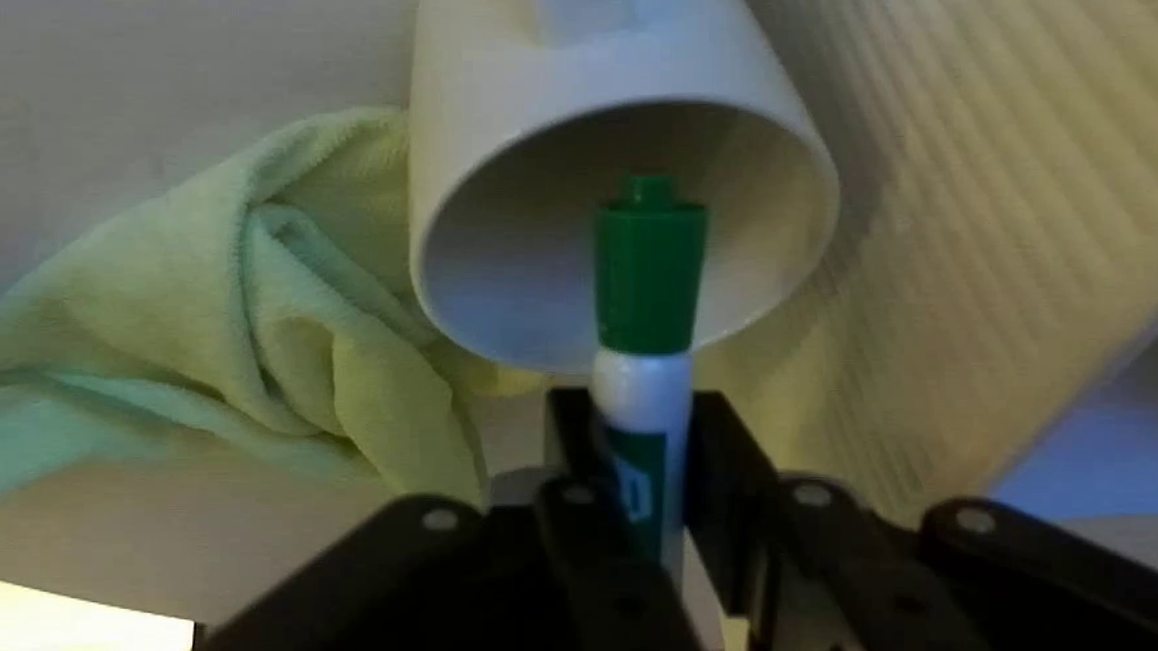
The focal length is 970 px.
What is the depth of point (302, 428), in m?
0.371
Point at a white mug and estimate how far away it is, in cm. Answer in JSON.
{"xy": [598, 71], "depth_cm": 15.7}
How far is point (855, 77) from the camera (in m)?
0.192
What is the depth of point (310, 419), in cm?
35.7
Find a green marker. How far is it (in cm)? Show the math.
Pixel: (651, 226)
Opposite edges: (593, 372), (691, 380)
Size in the image = √((691 - 593)² + (380 - 372)²) = 98 px
True size ≈ 1.6 cm
Depth = focal length · true size / size in the image = 970 · 1.6 / 98 = 15.8 cm
